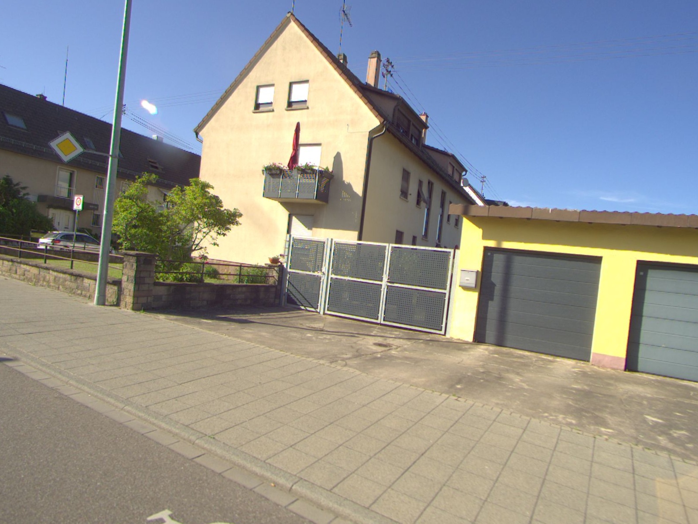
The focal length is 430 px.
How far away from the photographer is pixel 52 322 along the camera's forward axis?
679 cm

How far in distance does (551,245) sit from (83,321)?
29.4ft

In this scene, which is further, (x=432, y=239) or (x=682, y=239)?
(x=432, y=239)

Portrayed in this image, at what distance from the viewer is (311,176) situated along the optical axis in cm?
1745

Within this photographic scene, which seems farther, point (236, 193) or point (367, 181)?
point (236, 193)

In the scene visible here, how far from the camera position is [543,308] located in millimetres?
9241

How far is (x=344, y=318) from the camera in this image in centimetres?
1163

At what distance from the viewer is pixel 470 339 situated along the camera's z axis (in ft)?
31.9

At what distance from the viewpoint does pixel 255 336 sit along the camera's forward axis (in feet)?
24.3

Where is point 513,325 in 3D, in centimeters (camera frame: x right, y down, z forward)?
(365, 134, 948)

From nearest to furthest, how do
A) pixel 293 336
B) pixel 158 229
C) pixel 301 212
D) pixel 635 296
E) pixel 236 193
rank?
1. pixel 293 336
2. pixel 635 296
3. pixel 158 229
4. pixel 301 212
5. pixel 236 193

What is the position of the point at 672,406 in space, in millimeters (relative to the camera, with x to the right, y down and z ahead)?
(4526, 1938, 5914)

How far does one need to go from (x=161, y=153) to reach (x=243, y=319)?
3754cm

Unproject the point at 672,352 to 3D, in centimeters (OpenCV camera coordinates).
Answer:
(620, 166, 815)

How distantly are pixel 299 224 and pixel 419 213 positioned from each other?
7237 millimetres

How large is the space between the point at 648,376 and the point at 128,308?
33.3ft

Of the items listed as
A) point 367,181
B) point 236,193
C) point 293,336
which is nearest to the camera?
point 293,336

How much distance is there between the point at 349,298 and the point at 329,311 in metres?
0.82

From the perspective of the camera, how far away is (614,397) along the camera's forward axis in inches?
242

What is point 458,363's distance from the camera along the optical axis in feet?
24.0

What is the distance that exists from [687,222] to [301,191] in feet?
39.0

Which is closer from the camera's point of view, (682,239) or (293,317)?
(682,239)

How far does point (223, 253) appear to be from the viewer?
19425mm
